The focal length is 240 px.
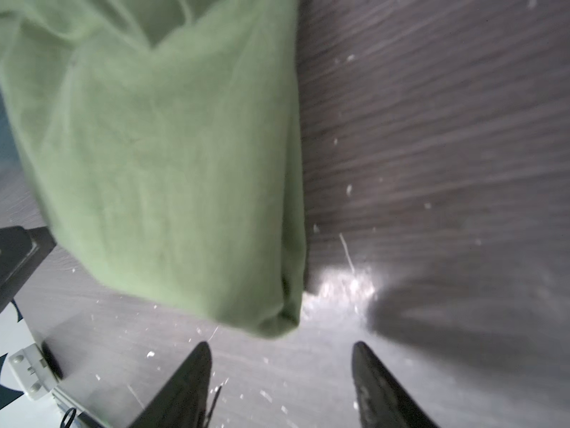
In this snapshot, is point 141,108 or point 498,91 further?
point 141,108

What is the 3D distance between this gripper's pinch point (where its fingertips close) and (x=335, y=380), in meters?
0.046

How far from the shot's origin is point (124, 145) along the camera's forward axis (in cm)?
10.1

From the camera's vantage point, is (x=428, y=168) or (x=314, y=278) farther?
(x=314, y=278)

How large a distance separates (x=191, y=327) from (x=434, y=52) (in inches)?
7.92

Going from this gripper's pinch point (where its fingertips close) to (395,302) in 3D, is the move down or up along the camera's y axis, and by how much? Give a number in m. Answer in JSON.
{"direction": "up", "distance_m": 0.018}

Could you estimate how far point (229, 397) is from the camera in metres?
0.183

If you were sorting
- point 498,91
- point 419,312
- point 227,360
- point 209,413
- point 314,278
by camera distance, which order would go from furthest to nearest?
point 209,413
point 227,360
point 314,278
point 419,312
point 498,91

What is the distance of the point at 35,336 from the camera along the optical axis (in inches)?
20.24

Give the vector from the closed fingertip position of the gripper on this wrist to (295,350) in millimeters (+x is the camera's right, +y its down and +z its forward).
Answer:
(3, 19, 36)

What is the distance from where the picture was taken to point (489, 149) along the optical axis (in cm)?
6.6

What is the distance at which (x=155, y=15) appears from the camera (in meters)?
0.083

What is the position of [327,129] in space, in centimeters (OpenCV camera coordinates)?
(1.6, -2.9, 8.7)

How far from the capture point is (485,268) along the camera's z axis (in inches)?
2.94

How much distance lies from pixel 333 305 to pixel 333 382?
44 millimetres

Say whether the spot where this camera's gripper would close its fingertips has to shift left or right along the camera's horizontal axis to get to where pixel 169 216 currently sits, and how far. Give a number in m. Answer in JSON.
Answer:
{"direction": "left", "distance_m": 0.051}

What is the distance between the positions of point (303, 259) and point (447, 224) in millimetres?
57

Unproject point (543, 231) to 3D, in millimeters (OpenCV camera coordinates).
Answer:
(72, 4, 65)

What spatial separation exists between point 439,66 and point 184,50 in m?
0.080

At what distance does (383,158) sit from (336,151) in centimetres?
1.7

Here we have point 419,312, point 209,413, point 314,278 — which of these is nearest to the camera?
point 419,312

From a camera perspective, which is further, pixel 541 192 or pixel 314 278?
pixel 314 278

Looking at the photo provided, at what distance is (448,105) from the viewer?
68 mm

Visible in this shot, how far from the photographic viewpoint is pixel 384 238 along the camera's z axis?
0.089m

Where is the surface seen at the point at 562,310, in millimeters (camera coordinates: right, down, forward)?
(81, 26, 68)

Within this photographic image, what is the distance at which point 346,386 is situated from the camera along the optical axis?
0.390 ft

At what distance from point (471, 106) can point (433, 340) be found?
0.077m
